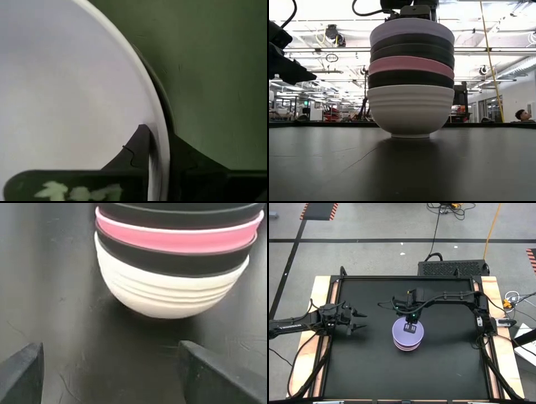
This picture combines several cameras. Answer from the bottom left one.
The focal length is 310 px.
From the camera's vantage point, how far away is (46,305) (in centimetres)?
33.1

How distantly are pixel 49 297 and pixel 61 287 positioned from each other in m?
0.024

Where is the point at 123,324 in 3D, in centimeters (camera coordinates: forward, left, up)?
(32.3, 1.2, -2.2)

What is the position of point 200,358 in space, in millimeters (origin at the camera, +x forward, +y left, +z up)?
(93, -19, -16)

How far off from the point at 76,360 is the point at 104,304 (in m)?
0.090

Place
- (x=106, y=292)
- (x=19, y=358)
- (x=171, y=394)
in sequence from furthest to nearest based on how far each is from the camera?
(x=106, y=292)
(x=171, y=394)
(x=19, y=358)

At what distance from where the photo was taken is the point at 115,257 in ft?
0.838

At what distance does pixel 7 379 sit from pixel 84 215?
1.707 ft

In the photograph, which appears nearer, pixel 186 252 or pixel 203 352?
pixel 203 352

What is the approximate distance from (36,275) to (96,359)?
15.7 cm

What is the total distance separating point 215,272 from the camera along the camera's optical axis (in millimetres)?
250

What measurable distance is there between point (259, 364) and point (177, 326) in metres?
0.082

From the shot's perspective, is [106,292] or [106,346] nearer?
[106,346]

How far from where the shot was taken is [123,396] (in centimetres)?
25.1

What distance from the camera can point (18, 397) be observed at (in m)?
0.072

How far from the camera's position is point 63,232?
485mm

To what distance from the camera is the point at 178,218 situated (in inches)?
8.61

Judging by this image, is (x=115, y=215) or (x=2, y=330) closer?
(x=115, y=215)

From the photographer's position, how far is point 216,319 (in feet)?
1.157

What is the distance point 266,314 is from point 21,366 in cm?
34.4

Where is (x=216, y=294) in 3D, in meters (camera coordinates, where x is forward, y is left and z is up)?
(0.266, -0.066, 0.008)

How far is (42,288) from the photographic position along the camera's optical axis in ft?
1.170

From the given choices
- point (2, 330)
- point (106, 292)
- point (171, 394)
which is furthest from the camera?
point (106, 292)
